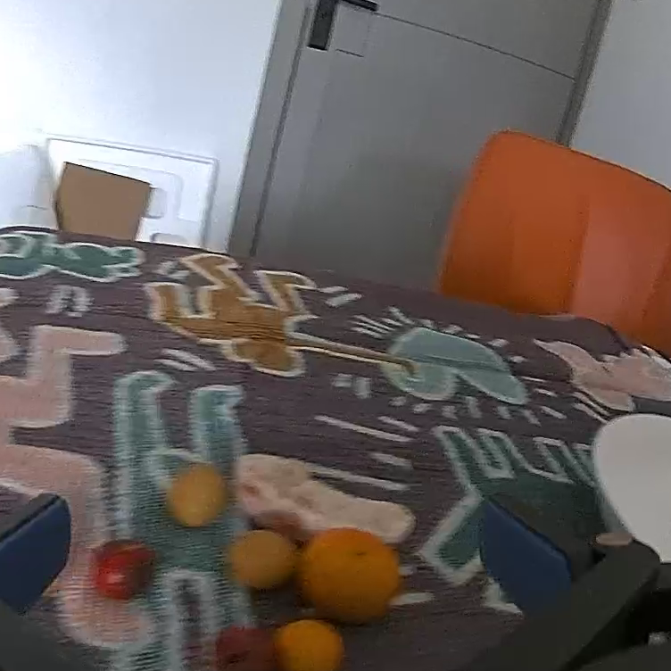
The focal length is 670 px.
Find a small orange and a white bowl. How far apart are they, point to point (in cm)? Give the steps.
Small orange: at (347, 575), depth ~ 24.9 cm
White bowl: at (659, 470), depth ~ 38.4 cm
Gap in the image plane ~ 22.7 cm
Depth gap = 38.4 - 24.9 = 13.5 cm
Straight-line distance = sqrt(gap in the image plane**2 + depth gap**2) = sqrt(22.7**2 + 13.5**2) = 26.4 cm
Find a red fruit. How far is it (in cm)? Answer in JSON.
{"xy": [119, 563], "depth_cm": 24.2}
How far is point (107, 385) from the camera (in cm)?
37.0
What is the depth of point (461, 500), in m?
0.349
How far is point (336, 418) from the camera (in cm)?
39.0
